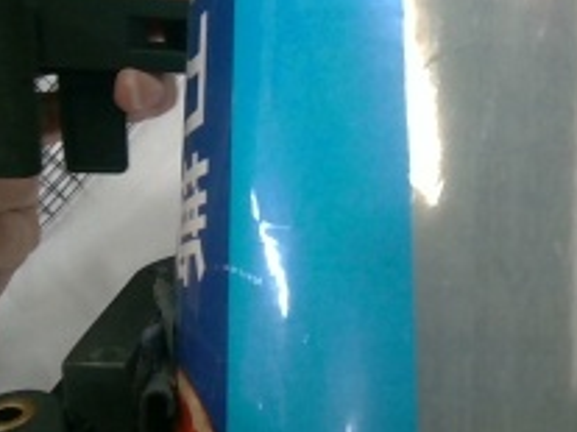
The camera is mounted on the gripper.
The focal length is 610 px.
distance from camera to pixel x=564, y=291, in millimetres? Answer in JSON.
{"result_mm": 54}
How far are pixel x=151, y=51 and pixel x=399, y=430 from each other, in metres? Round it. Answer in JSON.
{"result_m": 0.13}
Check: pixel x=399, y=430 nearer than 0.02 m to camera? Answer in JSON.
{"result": false}
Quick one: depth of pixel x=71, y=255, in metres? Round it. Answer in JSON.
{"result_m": 0.34}
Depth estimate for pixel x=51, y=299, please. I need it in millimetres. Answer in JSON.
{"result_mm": 325}
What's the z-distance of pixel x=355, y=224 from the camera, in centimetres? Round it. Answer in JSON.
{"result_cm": 5}
